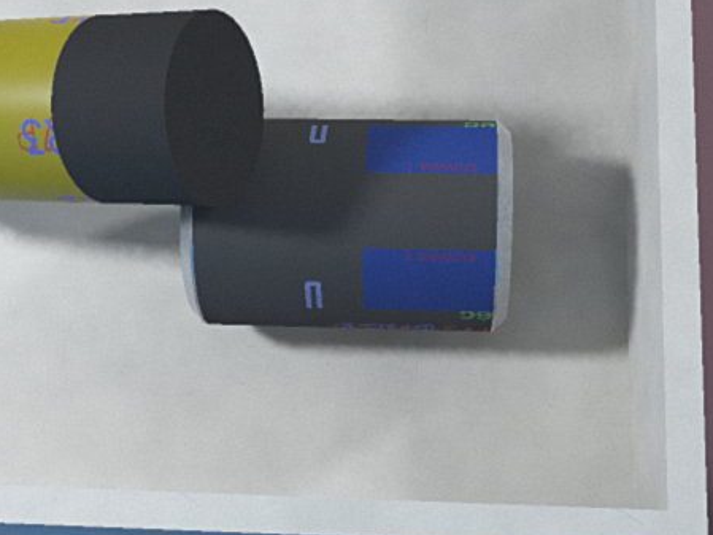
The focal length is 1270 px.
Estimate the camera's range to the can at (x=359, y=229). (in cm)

41.5cm

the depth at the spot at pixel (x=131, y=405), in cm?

47.6cm

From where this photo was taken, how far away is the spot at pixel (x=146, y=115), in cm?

36.6cm

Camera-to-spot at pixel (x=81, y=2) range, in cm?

52.5cm

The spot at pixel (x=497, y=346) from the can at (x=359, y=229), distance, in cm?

8.9cm

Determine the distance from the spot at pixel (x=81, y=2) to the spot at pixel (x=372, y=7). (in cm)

12.0cm

